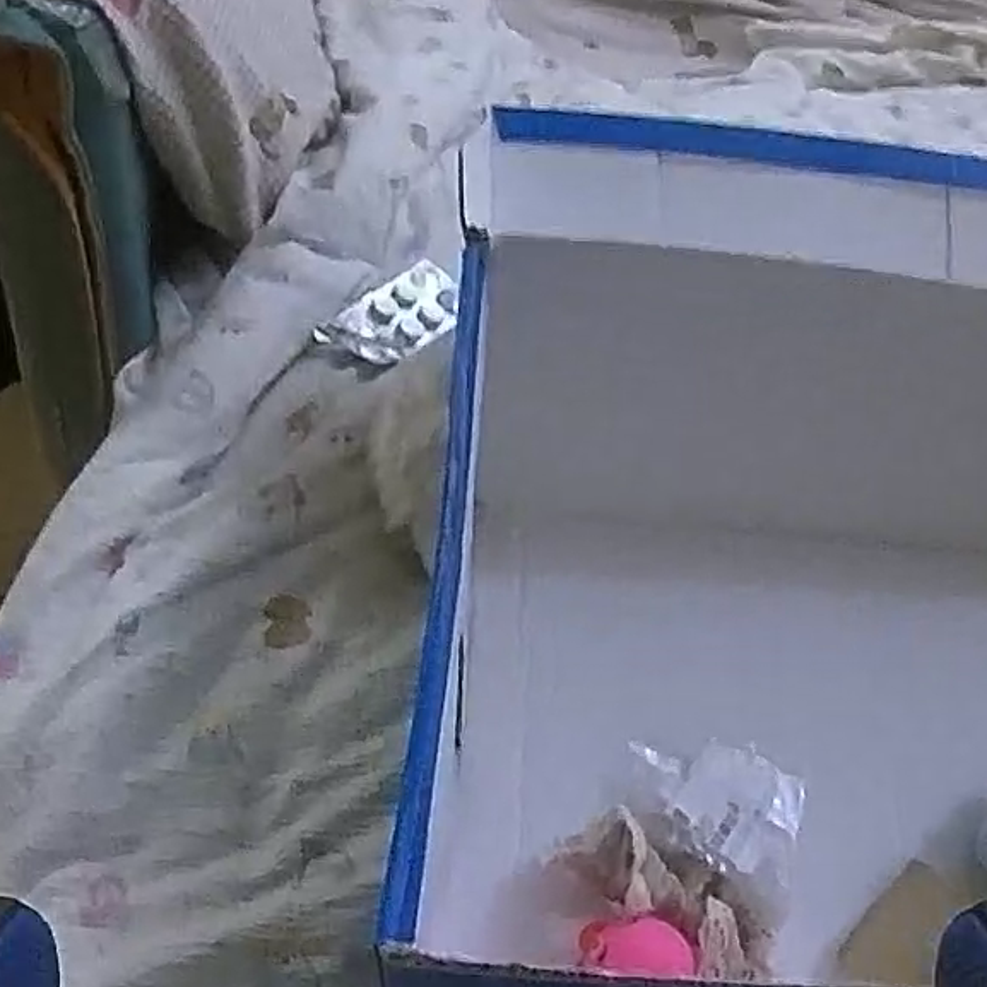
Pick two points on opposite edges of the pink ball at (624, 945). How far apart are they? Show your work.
True span: about 3.0 cm
Edge pixels: (579, 945), (693, 945)
Span in pixels = 693 - 579 = 114 px
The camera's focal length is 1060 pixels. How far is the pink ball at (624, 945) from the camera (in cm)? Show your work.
Distance = focal length * true span / span in pixels = 1060 * 3.0 / 114 = 27.9 cm
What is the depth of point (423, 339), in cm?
60.4
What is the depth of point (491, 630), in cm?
37.5
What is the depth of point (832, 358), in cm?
34.1
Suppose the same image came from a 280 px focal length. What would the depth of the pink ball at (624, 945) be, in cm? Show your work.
Distance = focal length * true span / span in pixels = 280 * 3.0 / 114 = 7.4 cm
